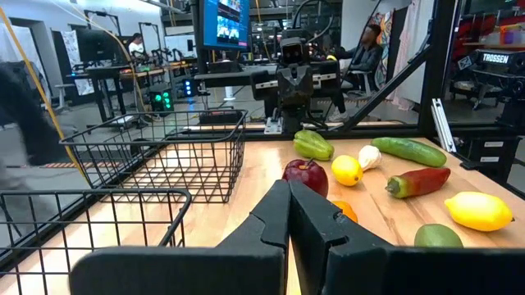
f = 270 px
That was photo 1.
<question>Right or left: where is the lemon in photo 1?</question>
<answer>Right</answer>
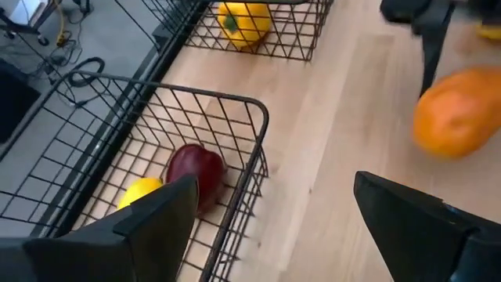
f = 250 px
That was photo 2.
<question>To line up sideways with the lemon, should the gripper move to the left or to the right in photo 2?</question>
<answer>Left</answer>
